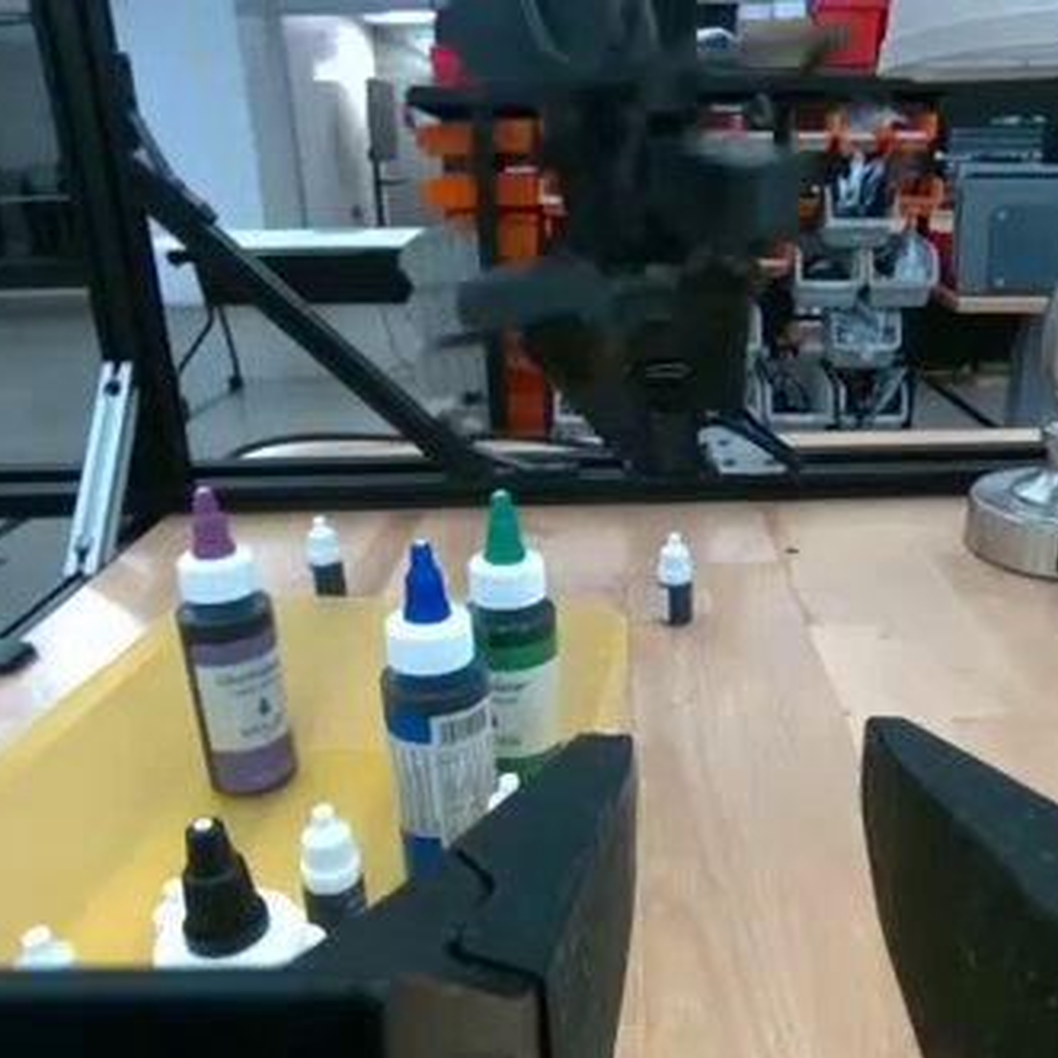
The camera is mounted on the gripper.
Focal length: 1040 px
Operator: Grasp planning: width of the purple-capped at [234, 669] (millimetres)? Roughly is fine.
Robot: Close to 32 millimetres.
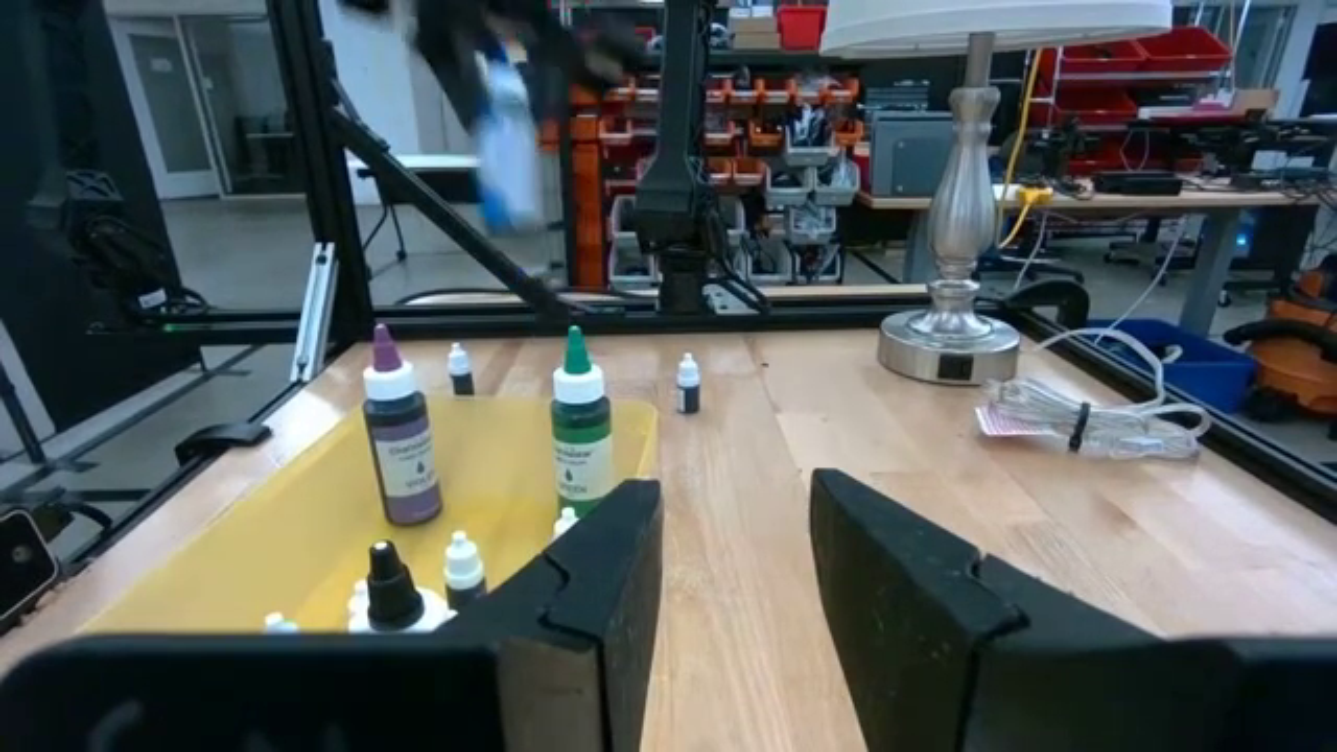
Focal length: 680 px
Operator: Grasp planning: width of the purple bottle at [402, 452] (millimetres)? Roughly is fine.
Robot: Close to 35 millimetres.
